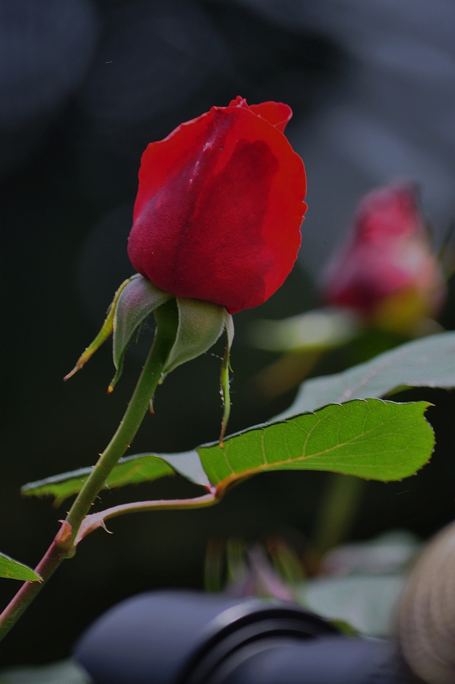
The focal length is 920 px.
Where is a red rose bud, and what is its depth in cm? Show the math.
Position in the image: (221, 207)
Opposite edges: (192, 298), (254, 104)
Apparent span = sqrt((254 - 192)**2 + (298 - 104)**2) = 204 px
Real span ~ 4.1 cm
Distance = focal length * real span / apparent span = 920 * 4.1 / 204 = 18.5 cm
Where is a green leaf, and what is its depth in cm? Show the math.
Position in the image: (329, 444)
Opposite edges: (201, 458), (431, 431)
Apparent span = sqrt((431 - 201)**2 + (458 - 431)**2) = 232 px
Real span ~ 4.8 cm
Distance = focal length * real span / apparent span = 920 * 4.8 / 232 = 19.0 cm
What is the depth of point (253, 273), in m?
0.187
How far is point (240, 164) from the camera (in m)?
0.185
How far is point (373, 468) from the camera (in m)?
0.197
